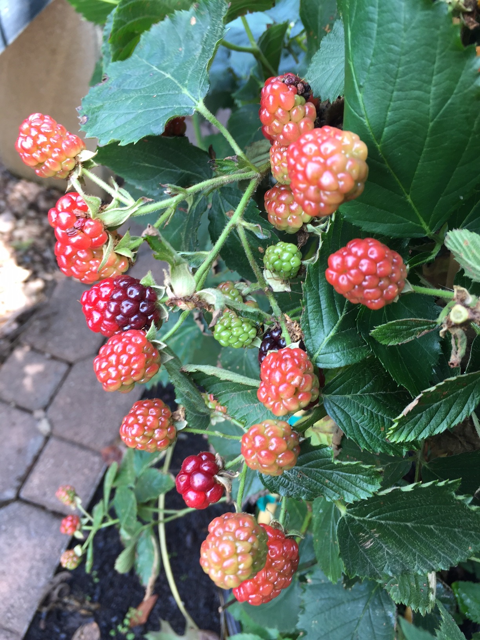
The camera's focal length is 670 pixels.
[request] what depth is the red unripe blackberry at <326, 170> at
[cm] Answer in JSON.
[reply] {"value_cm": 17.0}
[request] Distance of the green leaf at <330, 310> relative to the red unripe blackberry at <326, 170> in cm? Answer in JSON.
[reply] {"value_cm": 6.9}
[request] Depth reading at the green leaf at <330, 310> in cm? Answer in JSON.
[reply] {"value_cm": 22.9}
[request] Please give distance of the dark ripe blackberry at <120, 305> from the green unripe blackberry at <234, 330>. [cm] Answer in JSON.
[reply] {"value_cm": 3.8}
[request] Along the viewing direction, how far away is the dark ripe blackberry at <120, 305> in cm? Answer in JSON.
[reply] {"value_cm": 21.1}
[request] distance camera the spot at <404, 360>
[cm] Answer in JSON.
[reply] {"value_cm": 21.4}
[request] Estimate how far from the lens the green unripe blackberry at <234, 330> is. [cm] Answer in JSON.
[reply] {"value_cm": 22.3}
[request] How far is the spot at <404, 360> away from the spot at <322, 315> in cm? Answer in JSON.
[reply] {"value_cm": 3.2}
